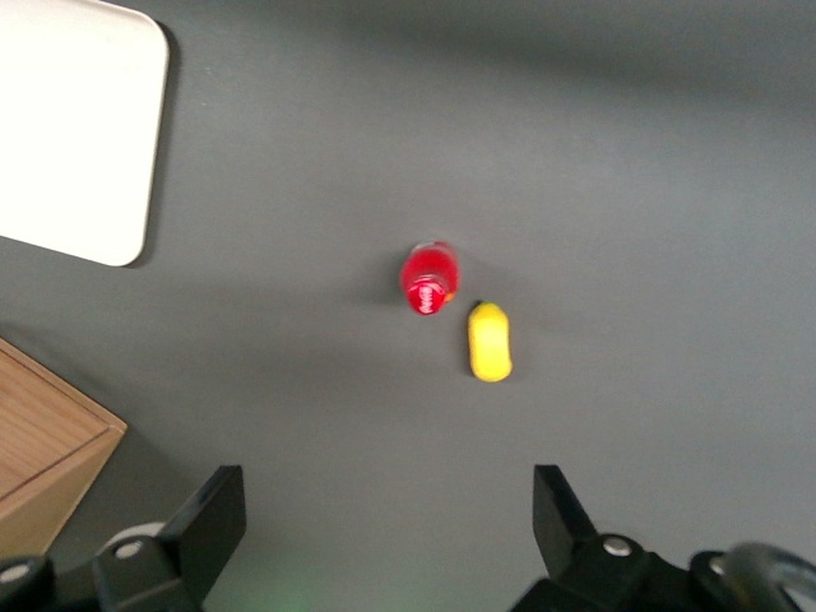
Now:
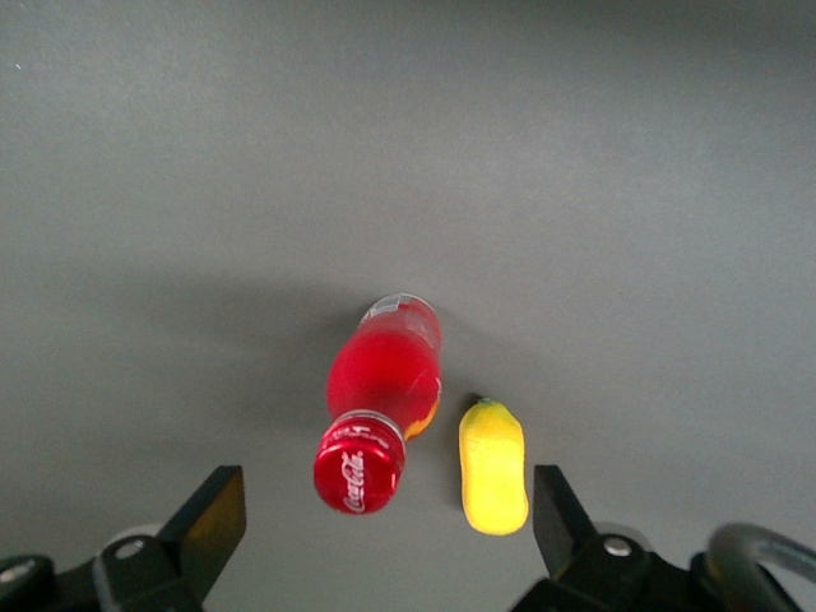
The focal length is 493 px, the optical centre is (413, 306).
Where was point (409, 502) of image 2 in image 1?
[438, 371]
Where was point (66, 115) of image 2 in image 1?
[231, 132]
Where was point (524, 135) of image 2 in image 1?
[506, 141]
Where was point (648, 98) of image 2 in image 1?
[581, 118]
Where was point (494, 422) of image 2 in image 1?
[490, 312]
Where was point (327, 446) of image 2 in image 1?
[414, 285]
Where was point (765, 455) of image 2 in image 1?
[659, 338]
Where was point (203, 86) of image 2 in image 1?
[313, 113]
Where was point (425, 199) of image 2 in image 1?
[447, 180]
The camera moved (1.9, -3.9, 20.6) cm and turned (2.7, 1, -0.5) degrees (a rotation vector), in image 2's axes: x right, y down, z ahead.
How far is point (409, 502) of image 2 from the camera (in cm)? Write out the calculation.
Same point in image 1: (438, 371)
Lens distortion: small
Without the rotation = (438, 371) rotated by (-2.7, -1, 0.5) degrees = (429, 395)
Parallax in y = 395 − 502 = -107 px
Pixels from centre = 395 − 306 = 89 px
Depth = (focal length × move down − pixels from centre × move ahead) ÷ parallax = (493 × (-3.9) − 89 × 20.6) ÷ (-107) = (-1922.7 − 1833.4) ÷ (-107) = -3756.1 ÷ (-107) = 35.1 cm
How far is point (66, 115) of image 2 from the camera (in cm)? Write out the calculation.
Same point in image 1: (231, 132)
Lens distortion: small
Without the rotation = (231, 132) rotated by (-2.7, -1, 0.5) degrees = (225, 155)
Parallax in x = 225 − 66 = 159 px
Pixels from centre = 225 − 413 = -188 px
Depth = (focal length × move right − pixels from centre × move ahead) ÷ parallax = (493 × 1.9 − (-188) × 20.6) ÷ 159 = (936.7 − (-3872.8)) ÷ 159 = 4809.5 ÷ 159 = 30.2 cm
